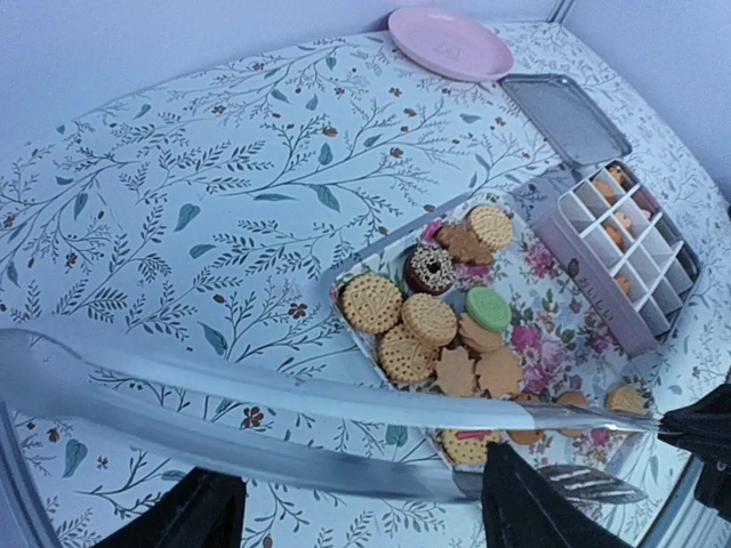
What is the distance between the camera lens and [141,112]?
1.208 ft

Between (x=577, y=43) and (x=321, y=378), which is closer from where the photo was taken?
(x=321, y=378)

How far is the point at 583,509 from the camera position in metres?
0.254

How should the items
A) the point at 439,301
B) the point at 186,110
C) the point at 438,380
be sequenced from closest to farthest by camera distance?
the point at 438,380 < the point at 439,301 < the point at 186,110

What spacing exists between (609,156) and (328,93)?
414 mm

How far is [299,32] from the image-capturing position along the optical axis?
0.462 metres

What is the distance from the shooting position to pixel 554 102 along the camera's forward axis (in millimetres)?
517

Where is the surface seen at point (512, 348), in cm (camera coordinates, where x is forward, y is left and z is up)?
(31.6, -13.0, -6.9)

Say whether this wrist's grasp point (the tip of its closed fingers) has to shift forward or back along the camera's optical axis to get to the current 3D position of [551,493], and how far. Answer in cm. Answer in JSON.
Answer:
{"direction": "back", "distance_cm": 2.9}

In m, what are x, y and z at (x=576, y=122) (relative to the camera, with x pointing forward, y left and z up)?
(0.504, -0.326, 0.222)

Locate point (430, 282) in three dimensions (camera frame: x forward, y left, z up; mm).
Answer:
(313, -55, -11)

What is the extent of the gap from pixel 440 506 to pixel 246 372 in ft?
0.584

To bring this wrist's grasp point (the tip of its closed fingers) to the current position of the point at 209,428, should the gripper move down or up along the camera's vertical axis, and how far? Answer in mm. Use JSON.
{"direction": "down", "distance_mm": 62}

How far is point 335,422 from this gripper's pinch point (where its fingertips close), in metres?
0.187

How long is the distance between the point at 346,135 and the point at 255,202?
0.420 feet

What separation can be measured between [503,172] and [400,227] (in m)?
0.158

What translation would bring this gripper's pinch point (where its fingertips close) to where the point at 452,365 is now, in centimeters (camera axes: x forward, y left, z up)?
(18.8, -6.8, -2.1)

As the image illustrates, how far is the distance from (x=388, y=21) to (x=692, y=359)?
614 millimetres

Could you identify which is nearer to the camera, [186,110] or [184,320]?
[184,320]

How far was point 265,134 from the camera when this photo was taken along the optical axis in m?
0.380

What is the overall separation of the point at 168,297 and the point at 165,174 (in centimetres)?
13.0

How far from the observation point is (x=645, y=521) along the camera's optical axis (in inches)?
10.23

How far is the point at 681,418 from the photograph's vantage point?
123mm

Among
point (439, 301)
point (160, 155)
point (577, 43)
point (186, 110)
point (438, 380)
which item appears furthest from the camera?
point (577, 43)

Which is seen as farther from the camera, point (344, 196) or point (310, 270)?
point (344, 196)

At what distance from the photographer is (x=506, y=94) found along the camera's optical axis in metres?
0.499

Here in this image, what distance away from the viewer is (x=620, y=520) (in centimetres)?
25.9
